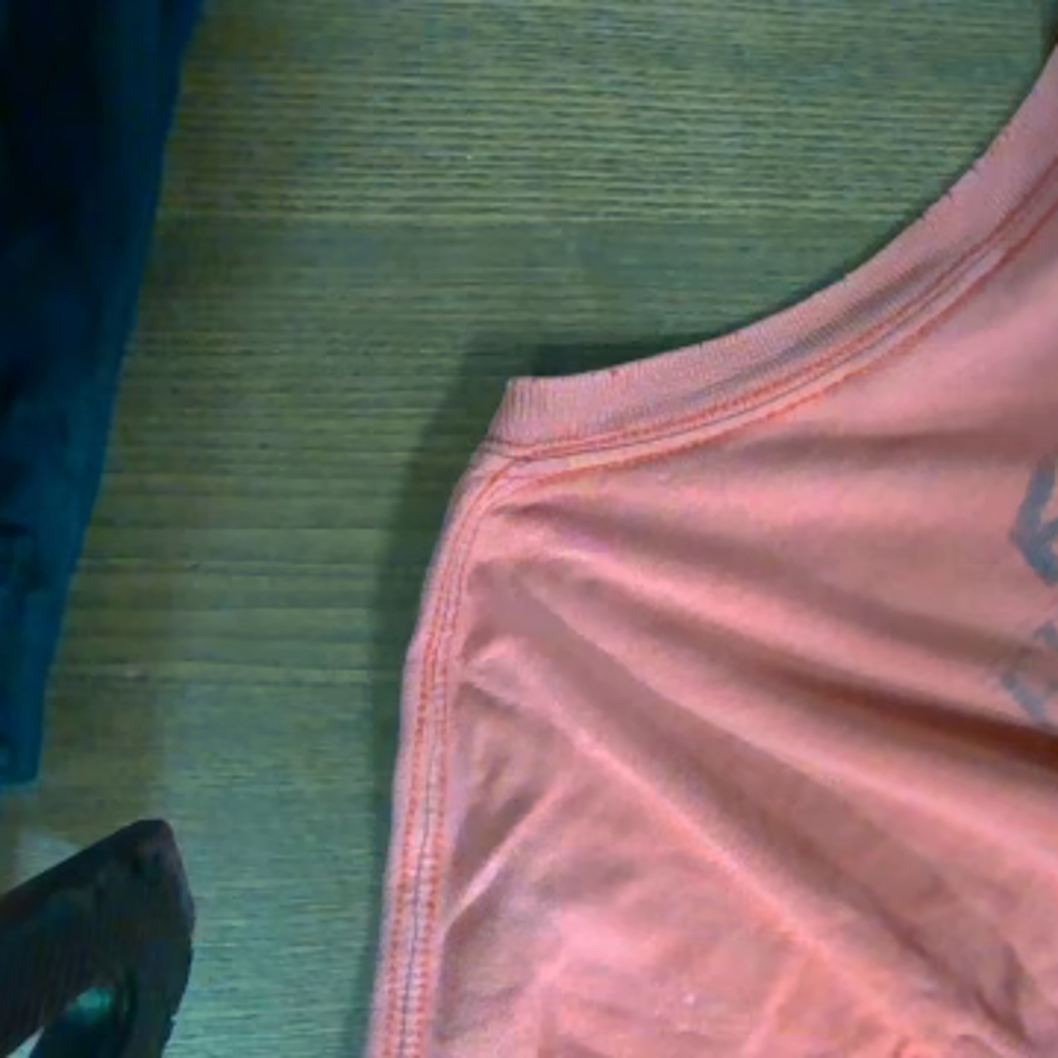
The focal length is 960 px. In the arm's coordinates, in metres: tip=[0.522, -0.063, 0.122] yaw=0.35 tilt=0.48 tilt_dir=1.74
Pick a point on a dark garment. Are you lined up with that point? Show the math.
Dark garment: pixel (39, 74)
Spot straight below the gripper: (598, 684)
Offset right in the image ≈ -0.104 m
Offset up in the image ≈ 0.115 m
Image right, in the arm's axes = (cos(yaw), sin(yaw)) = (cos(0.35), sin(0.35)) = (0.939, 0.343)
Image up, in the arm's axes = (-sin(yaw), cos(yaw)) = (-0.343, 0.939)
Move = offset right × image right + offset up × image up = -0.104 × (0.939, 0.343) + 0.115 × (-0.343, 0.939) = (-0.137, 0.072) m
Target = tip + move = (0.522, -0.063) + (-0.137, 0.072) = (0.385, 0.009) m
Distance to move = √((-0.137)² + 0.072²) = 0.155 m
Lined up (within 0.02 m)? 0.155 ≥ 0.02, so no
